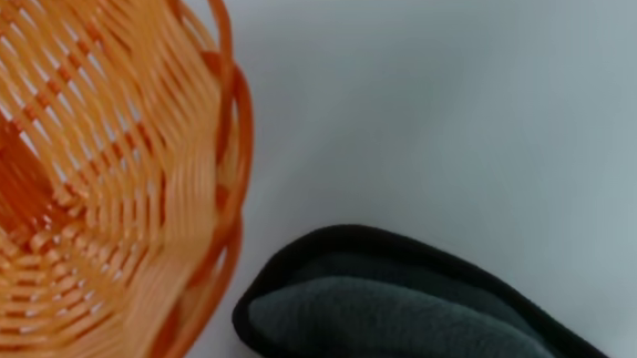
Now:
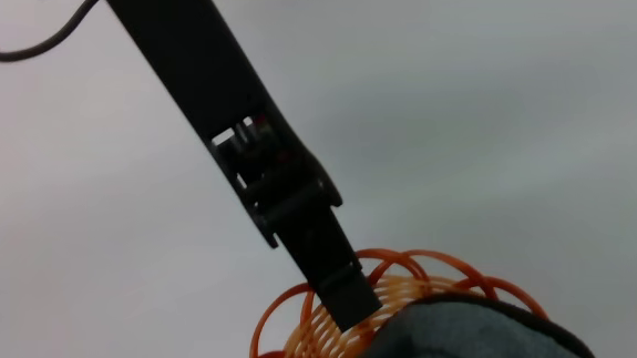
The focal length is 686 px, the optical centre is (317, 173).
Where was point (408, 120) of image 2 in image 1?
out of view
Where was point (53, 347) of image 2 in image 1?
out of view
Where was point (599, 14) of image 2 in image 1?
out of view
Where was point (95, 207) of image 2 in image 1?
out of view
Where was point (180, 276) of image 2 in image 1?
out of view
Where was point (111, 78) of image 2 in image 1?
out of view
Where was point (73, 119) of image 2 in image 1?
out of view
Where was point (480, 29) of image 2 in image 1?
out of view
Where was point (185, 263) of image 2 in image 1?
out of view
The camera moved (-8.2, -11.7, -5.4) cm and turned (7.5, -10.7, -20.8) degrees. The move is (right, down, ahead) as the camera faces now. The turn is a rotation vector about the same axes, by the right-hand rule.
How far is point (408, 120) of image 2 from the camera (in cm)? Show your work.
Same point in image 1: out of view, so can't triangulate
Depth by eye ≈ 37.8 cm
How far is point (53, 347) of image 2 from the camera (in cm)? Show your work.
Same point in image 1: out of view, so can't triangulate
Depth by eye ≈ 36.4 cm
